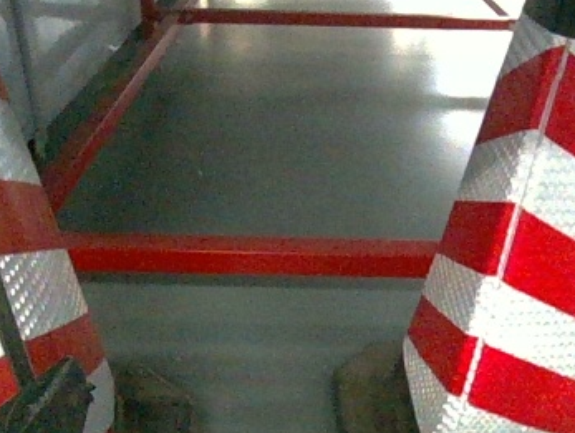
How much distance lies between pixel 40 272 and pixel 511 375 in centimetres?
40.3

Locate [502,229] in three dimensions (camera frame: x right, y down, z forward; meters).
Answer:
(0.173, 0.011, 0.533)

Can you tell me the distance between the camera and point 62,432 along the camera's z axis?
94 mm

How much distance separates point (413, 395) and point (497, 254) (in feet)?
0.759

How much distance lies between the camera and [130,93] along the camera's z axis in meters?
1.467

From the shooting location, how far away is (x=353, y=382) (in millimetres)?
826

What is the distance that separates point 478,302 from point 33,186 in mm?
375

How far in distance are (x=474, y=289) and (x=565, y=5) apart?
0.237 meters

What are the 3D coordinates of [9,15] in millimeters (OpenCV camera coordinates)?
(-482, -348, 1196)

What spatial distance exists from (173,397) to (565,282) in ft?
1.468

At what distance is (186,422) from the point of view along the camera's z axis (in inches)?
29.10

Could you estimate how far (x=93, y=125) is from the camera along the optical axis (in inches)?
49.57

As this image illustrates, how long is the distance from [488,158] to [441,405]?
9.18 inches

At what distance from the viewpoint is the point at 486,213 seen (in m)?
0.560

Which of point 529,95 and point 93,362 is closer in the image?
point 529,95

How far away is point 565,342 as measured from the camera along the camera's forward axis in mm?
568

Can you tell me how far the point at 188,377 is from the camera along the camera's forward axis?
2.848 feet

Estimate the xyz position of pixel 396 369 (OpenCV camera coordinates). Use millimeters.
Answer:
(137, 191, 828)

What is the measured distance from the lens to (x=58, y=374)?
9.9cm
